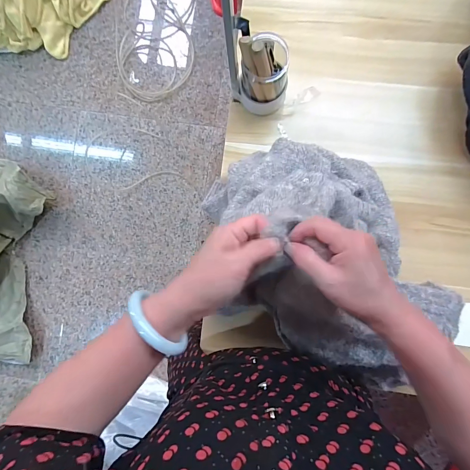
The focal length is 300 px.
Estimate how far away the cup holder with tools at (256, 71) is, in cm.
47.9
